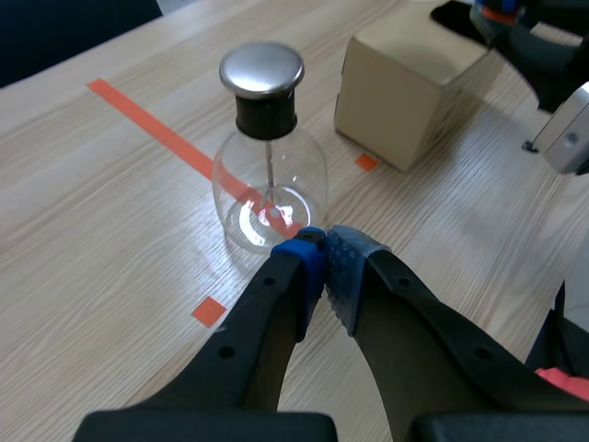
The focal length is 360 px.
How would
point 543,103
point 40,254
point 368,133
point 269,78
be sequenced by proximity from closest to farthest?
point 269,78
point 543,103
point 40,254
point 368,133

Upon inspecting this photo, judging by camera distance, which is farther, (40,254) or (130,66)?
(130,66)

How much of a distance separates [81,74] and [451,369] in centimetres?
52.9

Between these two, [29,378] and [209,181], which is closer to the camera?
[29,378]

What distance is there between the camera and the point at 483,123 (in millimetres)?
420

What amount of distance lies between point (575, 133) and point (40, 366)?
370 mm

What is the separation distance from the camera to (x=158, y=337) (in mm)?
272

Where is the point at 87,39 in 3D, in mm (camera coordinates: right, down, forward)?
(-298, -270, 509)

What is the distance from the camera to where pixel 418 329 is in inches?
2.68

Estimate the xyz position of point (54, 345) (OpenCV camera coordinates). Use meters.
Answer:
(-0.180, 0.087, 0.266)

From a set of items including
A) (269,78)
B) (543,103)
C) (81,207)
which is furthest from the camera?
(81,207)

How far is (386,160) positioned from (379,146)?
0.017 meters

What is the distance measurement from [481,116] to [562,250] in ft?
0.607

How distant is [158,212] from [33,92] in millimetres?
250

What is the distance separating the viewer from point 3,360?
259 mm

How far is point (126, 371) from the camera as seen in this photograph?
0.847 feet

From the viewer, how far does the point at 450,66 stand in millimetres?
299

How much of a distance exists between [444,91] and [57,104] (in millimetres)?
414

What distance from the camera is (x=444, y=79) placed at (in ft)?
0.948

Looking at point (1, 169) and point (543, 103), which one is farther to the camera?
point (1, 169)

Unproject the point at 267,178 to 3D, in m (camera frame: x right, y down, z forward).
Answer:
(-0.021, -0.035, 0.254)

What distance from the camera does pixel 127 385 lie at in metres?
0.253

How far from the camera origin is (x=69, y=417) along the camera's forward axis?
9.48 inches
